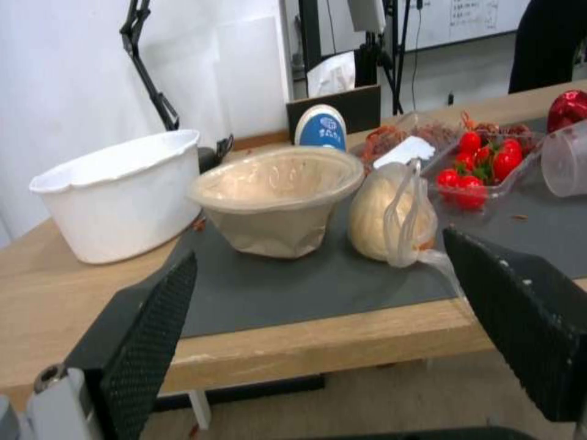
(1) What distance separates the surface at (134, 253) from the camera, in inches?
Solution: about 15.3 inches
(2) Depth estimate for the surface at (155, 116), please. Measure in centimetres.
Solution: about 81.6 centimetres
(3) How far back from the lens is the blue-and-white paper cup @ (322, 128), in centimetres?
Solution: about 45.0 centimetres
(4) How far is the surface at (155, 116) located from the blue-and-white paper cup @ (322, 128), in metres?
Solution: about 0.568 metres
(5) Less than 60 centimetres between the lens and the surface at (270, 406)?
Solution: no
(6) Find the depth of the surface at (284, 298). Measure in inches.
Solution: about 10.5 inches
